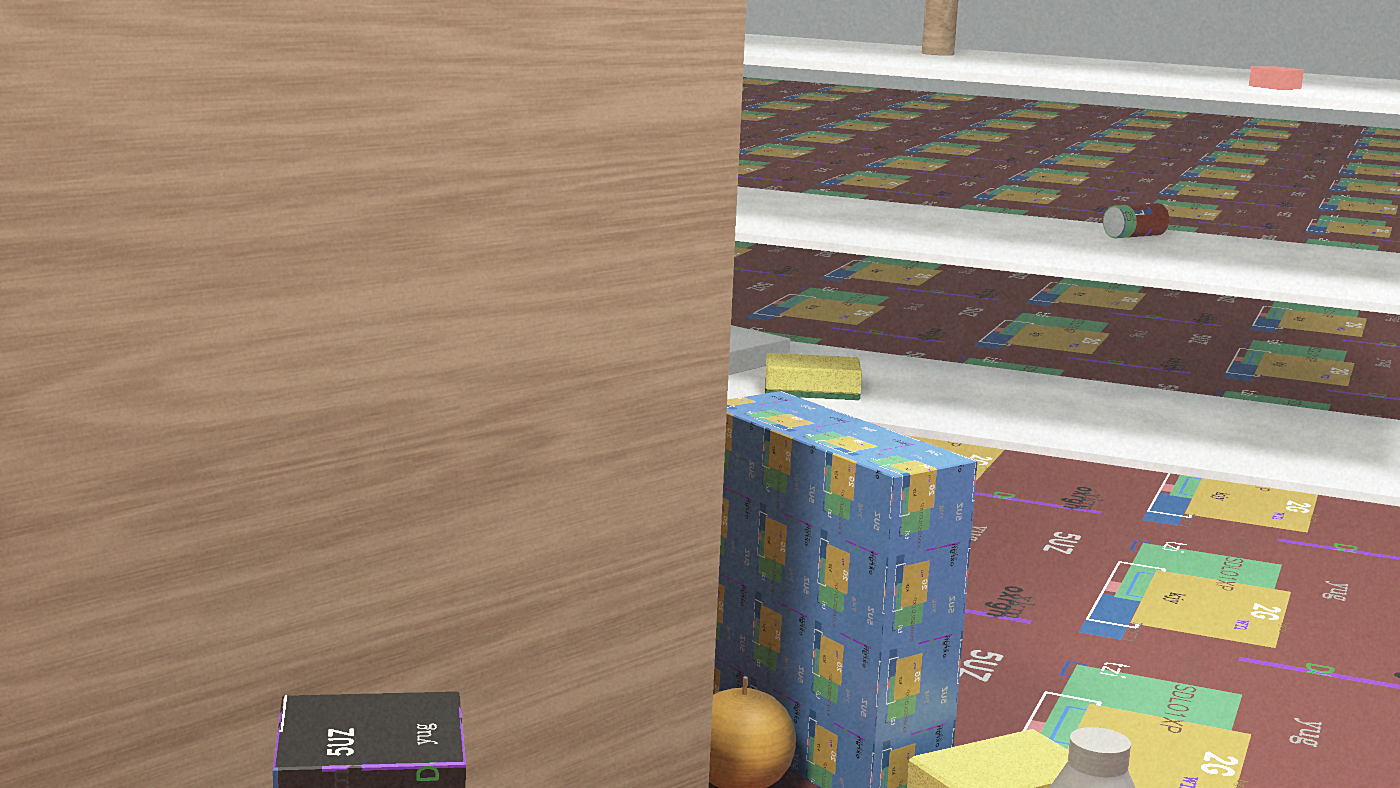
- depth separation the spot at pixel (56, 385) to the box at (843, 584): 36cm.
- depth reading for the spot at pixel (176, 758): 77cm.
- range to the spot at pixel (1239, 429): 188cm.
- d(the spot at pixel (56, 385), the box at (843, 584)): 49cm.
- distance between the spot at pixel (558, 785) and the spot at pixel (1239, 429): 113cm.
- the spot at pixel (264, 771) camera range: 81cm.
